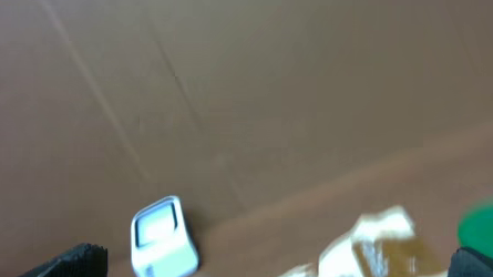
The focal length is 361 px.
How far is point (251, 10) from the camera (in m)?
0.56
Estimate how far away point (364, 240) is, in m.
0.34
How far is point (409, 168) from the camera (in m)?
0.55
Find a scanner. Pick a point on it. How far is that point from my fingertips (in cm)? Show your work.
Where the fingertips would meet: pixel (277, 264), depth ≈ 9.5 cm
Scanner: pixel (161, 242), depth ≈ 54.1 cm
Ahead = object depth − fingertip depth = 54.1 − 9.5 = 44.6 cm
Right of the fingertips ≈ -17.5 cm
Down from the fingertips ≈ 13.2 cm
Straight-line distance = √(ahead² + right² + down²) = √(44.6² + (-17.5)² + 13.2²) = 49.7 cm
